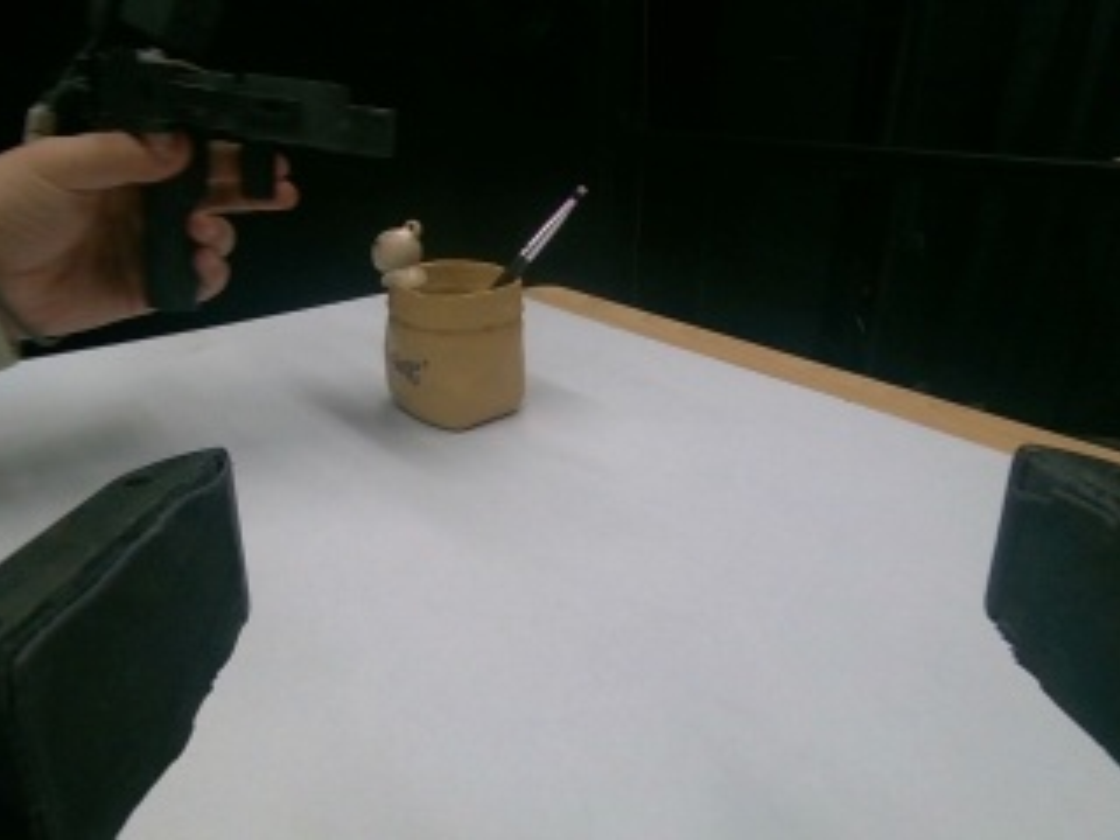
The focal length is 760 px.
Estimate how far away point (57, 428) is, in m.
0.417
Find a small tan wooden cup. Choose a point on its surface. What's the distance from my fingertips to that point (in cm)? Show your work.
Where the fingertips would meet: pixel (604, 464), depth ~ 11.2 cm
Small tan wooden cup: pixel (456, 337), depth ~ 39.7 cm
Forward = object depth - fingertip depth = 39.7 - 11.2 = 28.5 cm
Right of the fingertips ~ -5.5 cm
Down from the fingertips ~ -4.9 cm
Straight-line distance = sqrt(forward**2 + right**2 + down**2) = sqrt(28.5**2 + (-5.5)**2 + (-4.9)**2) = 29.4 cm
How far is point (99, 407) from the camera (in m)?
0.444
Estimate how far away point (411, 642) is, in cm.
26.4
